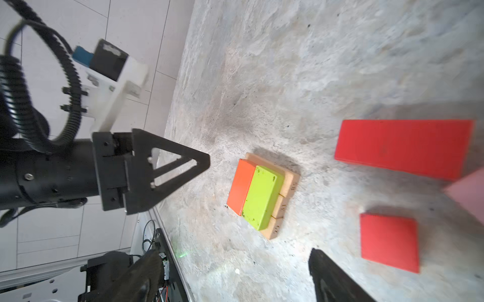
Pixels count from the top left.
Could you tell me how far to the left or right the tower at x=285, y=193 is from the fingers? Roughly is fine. right 6 cm
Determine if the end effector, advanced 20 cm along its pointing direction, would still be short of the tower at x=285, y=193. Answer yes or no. no
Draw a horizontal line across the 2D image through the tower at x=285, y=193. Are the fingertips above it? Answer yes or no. no
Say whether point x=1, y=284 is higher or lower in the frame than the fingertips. lower
